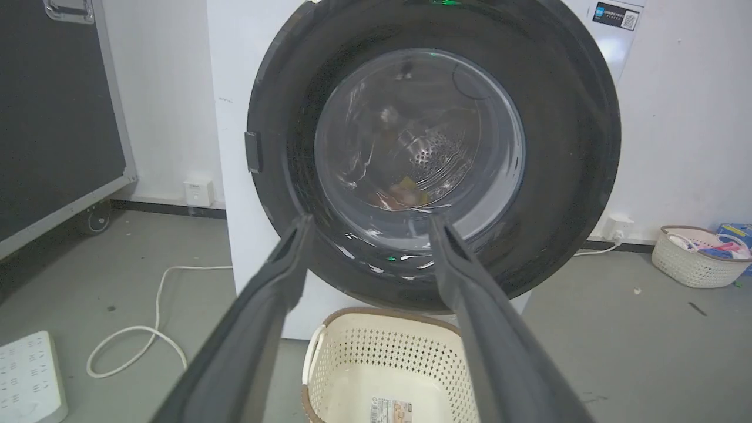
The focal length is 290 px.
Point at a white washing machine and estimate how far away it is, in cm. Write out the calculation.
Location: (435, 107)
Opposite edges: (222, 169), (615, 169)
Size in pixels = 615 - 222 = 393 px
Actual size ≈ 57.8 cm
Depth = focal length * actual size / size in pixels = 290 * 57.8 / 393 = 42.7 cm
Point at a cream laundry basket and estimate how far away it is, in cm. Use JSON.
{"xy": [385, 366], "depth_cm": 63.5}
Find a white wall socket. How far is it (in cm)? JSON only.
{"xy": [200, 188], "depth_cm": 107.6}
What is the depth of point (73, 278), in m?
0.784
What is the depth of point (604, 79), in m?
0.339
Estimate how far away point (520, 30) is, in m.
0.350
